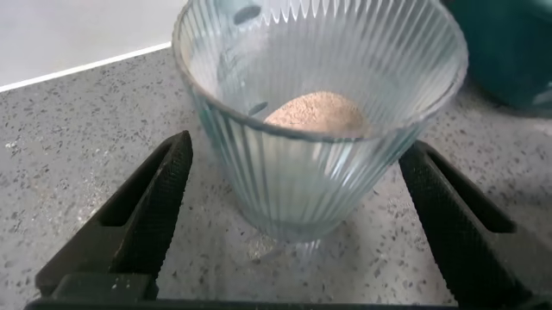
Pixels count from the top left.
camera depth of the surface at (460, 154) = 18.4 cm
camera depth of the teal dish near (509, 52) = 16.9 cm
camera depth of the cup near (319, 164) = 7.0 cm
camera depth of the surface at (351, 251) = 15.2 cm
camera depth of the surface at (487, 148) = 18.7 cm
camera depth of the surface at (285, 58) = 13.7 cm
